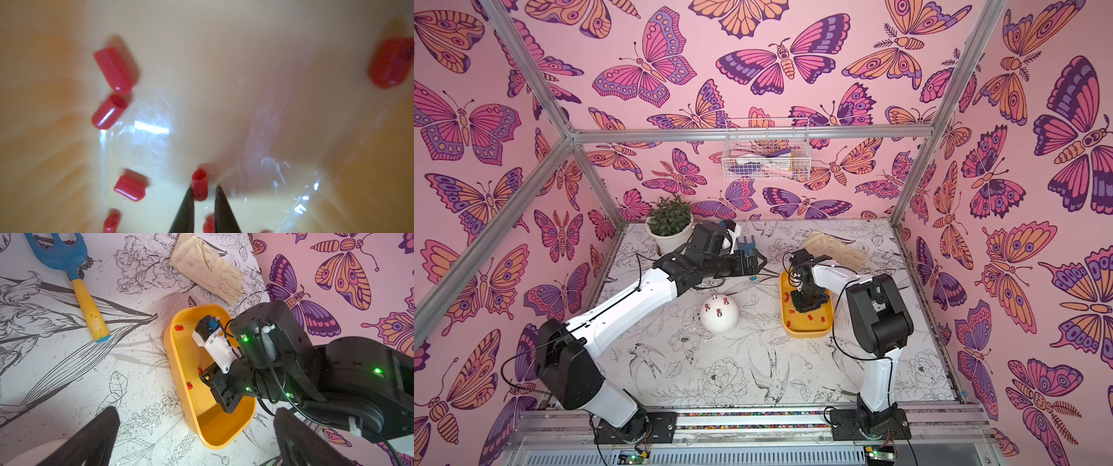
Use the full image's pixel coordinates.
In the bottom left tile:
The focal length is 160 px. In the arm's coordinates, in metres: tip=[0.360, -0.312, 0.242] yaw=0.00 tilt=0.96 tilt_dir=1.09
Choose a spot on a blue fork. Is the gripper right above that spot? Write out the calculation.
Blue fork: at (58, 252)
Going straight down, the gripper lands at: (123, 397)
Offset right in the image ≈ -0.131 m
Offset up in the image ≈ 0.206 m
Image right, in the arm's axes = (cos(yaw), sin(yaw)) = (cos(0.00), sin(0.00)) = (1.000, 0.000)
Image up, in the arm's axes = (-sin(yaw), cos(yaw)) = (0.000, 1.000)
Move = offset right × image right + offset up × image up = -0.131 × (1.000, 0.000) + 0.206 × (0.000, 1.000) = (-0.131, 0.206) m
Goal = tip + move = (0.360, -0.312) + (-0.131, 0.206) = (0.229, -0.106) m
Length of the move = √((-0.131)² + 0.206²) = 0.244 m
Lined up (within 0.02 m)? 0.244 ≥ 0.02, so no
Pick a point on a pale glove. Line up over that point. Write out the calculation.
Pale glove: at (207, 264)
Going straight down, the gripper lands at: (123, 397)
Offset right in the image ≈ 0.174 m
Offset up in the image ≈ 0.324 m
Image right, in the arm's axes = (cos(yaw), sin(yaw)) = (cos(0.00), sin(0.00)) = (1.000, 0.000)
Image up, in the arm's axes = (-sin(yaw), cos(yaw)) = (0.000, 1.000)
Move = offset right × image right + offset up × image up = 0.174 × (1.000, 0.000) + 0.324 × (0.000, 1.000) = (0.174, 0.324) m
Goal = tip + move = (0.360, -0.312) + (0.174, 0.324) = (0.534, 0.012) m
Length of the move = √(0.174² + 0.324²) = 0.368 m
Lined up before moving (within 0.02 m)? 0.368 ≥ 0.02, so no
